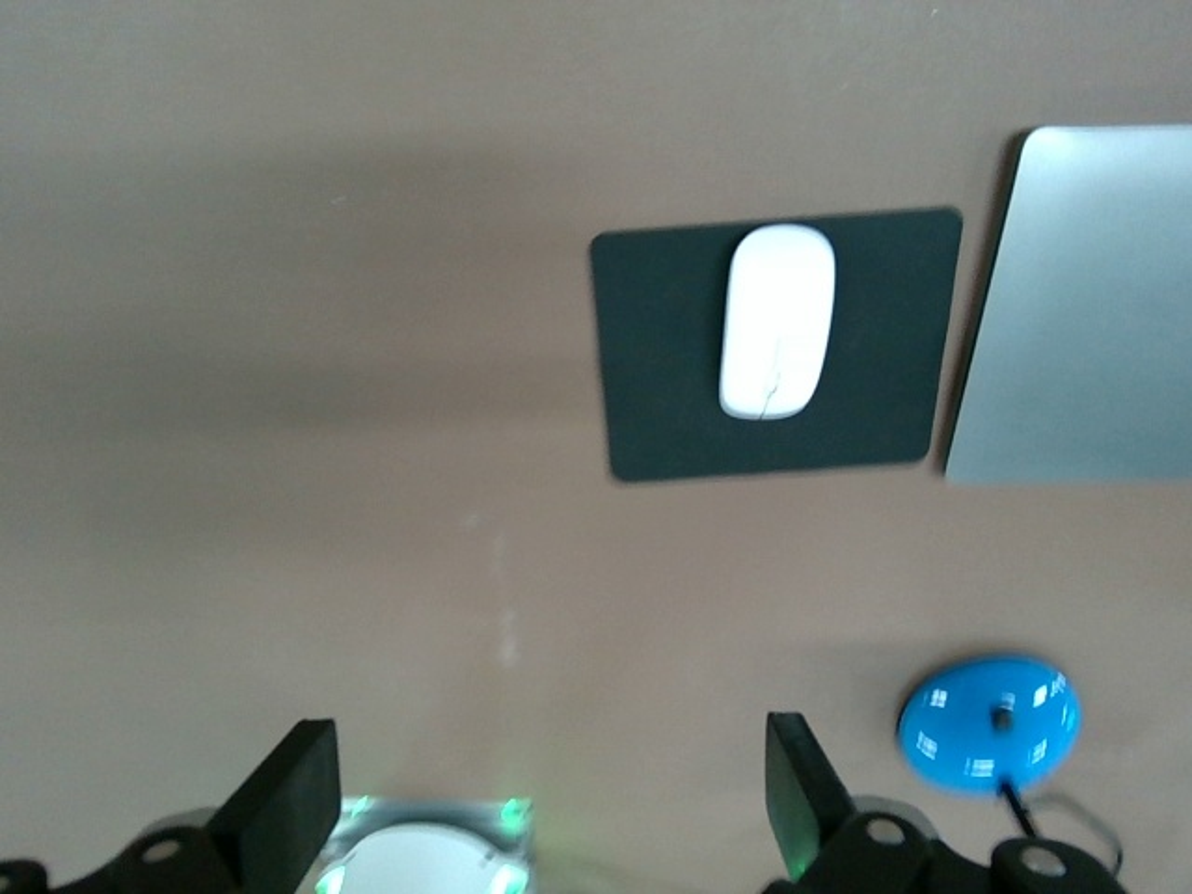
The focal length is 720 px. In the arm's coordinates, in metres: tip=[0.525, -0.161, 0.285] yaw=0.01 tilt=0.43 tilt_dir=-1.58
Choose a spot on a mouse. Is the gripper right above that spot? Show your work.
Mouse: pixel (779, 298)
Where the gripper would land: (585, 311)
Gap right in the image ≈ 0.110 m
Gap up in the image ≈ 0.010 m
Image right, in the arm's axes = (cos(yaw), sin(yaw)) = (cos(0.01), sin(0.01)) = (1.000, 0.010)
Image up, in the arm's axes = (-sin(yaw), cos(yaw)) = (-0.010, 1.000)
Move = gap right × image right + gap up × image up = 0.110 × (1.000, 0.010) + 0.010 × (-0.010, 1.000) = (0.110, 0.011) m
Target = tip + move = (0.525, -0.161) + (0.110, 0.011) = (0.635, -0.150) m
Length of the move = √(0.110² + 0.011²) = 0.111 m
Lined up (within 0.02 m)? 0.111 ≥ 0.02, so no
